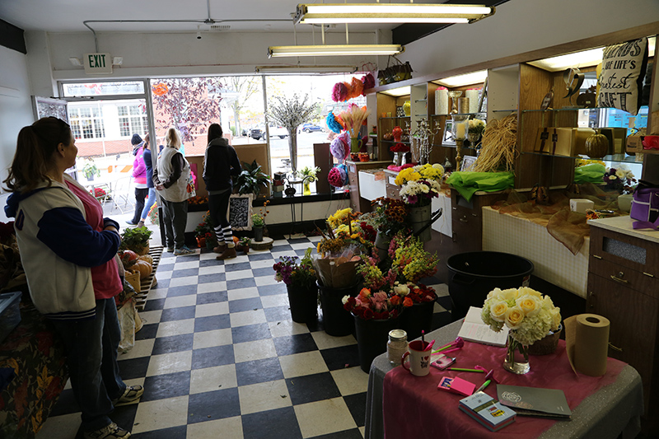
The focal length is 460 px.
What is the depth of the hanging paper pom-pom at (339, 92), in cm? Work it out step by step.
Opposite edges: (339, 82), (339, 101)
True size ~ 34.4 cm
Size in pixels = 101 - 82 = 19 px
Depth = focal length * true size / size in pixels = 460 * 34.4 / 19 = 832.8 cm
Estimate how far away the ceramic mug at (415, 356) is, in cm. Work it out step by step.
Opposite edges: (417, 339), (418, 376)
True size ~ 15.6 cm
Size in pixels = sqrt((418 - 417)**2 + (376 - 339)**2) = 37 px
Depth = focal length * true size / size in pixels = 460 * 15.6 / 37 = 193.9 cm
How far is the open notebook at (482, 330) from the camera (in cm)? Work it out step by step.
Opposite edges: (463, 321), (508, 333)
True size ~ 23.0 cm
Size in pixels = sqrt((508 - 463)**2 + (333 - 321)**2) = 47 px
Depth = focal length * true size / size in pixels = 460 * 23.0 / 47 = 225.1 cm
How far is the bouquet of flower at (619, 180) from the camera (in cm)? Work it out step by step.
Opposite edges: (603, 180), (636, 180)
True size ~ 26.5 cm
Size in pixels = 636 - 603 = 33 px
Depth = focal length * true size / size in pixels = 460 * 26.5 / 33 = 369.4 cm
